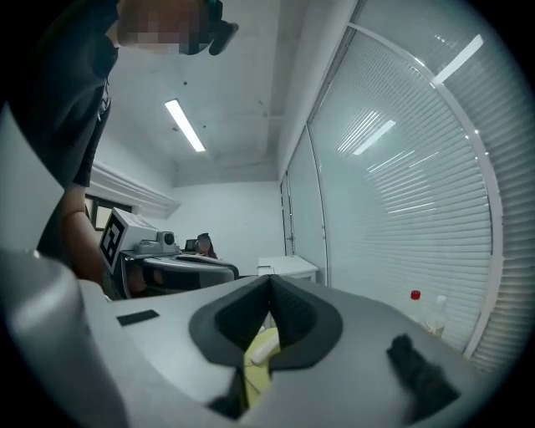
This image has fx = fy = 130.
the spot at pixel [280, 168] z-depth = 2.91 m
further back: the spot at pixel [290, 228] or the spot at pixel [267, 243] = the spot at pixel [267, 243]
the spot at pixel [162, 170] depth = 2.65 m
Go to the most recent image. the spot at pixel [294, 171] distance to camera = 1.97 m
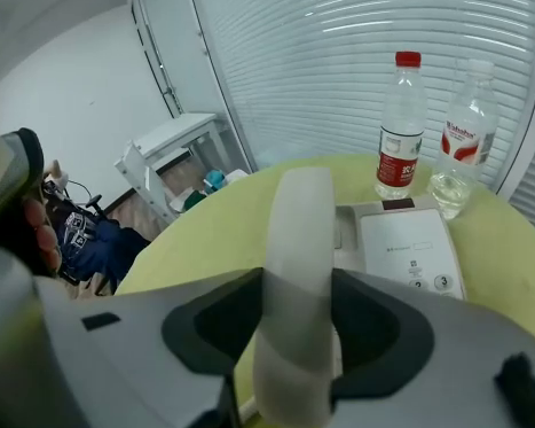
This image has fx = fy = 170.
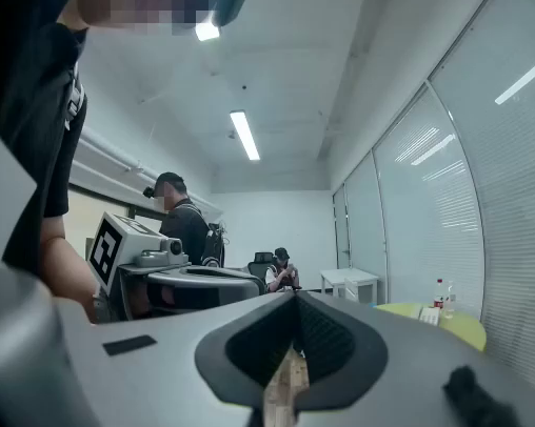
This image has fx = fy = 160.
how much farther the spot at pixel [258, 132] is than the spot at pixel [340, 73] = 1.46 m
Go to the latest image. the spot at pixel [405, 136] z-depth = 1.05 m
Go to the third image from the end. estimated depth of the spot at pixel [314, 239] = 1.33 m
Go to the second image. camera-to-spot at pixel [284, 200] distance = 0.12 m
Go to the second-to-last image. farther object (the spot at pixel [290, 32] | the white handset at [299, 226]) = the spot at pixel [290, 32]
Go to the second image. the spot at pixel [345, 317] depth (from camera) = 0.09 m
